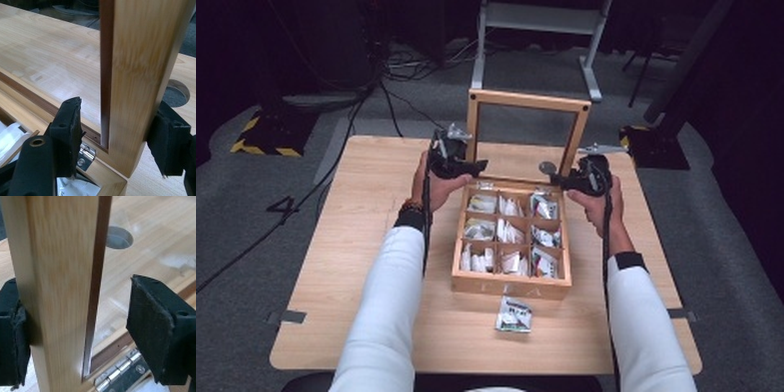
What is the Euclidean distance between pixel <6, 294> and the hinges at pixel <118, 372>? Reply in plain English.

Around 9 cm, point to point.

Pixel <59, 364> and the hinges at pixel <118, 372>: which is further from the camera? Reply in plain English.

The hinges at pixel <118, 372> is further.

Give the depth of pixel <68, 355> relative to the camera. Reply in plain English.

It's roughly 10 cm from the lens.

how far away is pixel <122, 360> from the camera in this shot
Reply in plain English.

The depth is 15 cm.

